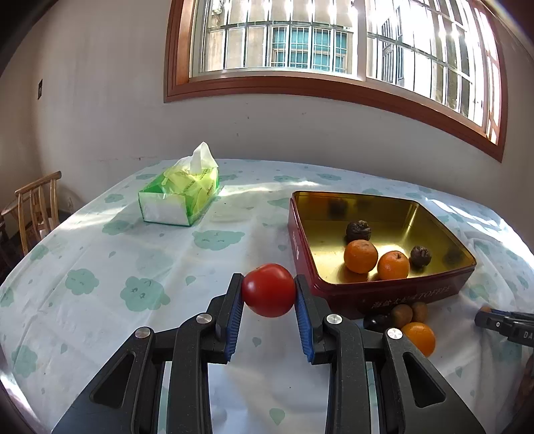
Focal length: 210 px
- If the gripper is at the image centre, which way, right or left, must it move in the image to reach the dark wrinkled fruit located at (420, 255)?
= right
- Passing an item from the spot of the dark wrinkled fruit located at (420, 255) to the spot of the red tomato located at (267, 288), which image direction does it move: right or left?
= left
